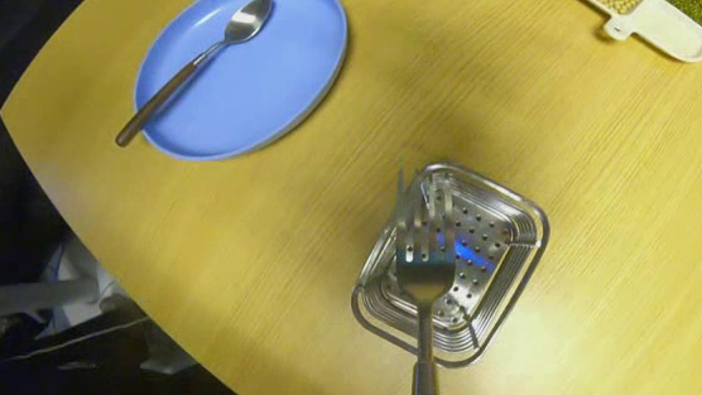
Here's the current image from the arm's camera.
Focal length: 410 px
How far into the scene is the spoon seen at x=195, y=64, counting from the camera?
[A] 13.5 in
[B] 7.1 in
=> [A]
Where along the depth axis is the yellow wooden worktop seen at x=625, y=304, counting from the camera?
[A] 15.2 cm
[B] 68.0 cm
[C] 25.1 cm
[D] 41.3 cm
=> [C]
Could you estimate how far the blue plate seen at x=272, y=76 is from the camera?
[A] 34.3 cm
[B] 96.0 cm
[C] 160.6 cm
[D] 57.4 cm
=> [A]
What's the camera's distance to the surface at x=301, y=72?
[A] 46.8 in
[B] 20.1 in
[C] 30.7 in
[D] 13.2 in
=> [D]
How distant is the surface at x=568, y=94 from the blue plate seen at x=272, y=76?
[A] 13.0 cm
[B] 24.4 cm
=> [B]
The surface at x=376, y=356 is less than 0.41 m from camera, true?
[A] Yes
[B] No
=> [A]
